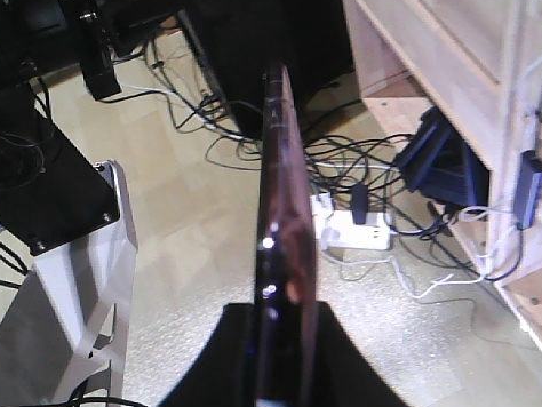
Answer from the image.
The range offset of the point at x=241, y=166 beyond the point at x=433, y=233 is 0.29 m.
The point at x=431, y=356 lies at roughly 1.17 m from the camera.
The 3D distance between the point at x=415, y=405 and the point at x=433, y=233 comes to 0.39 m.
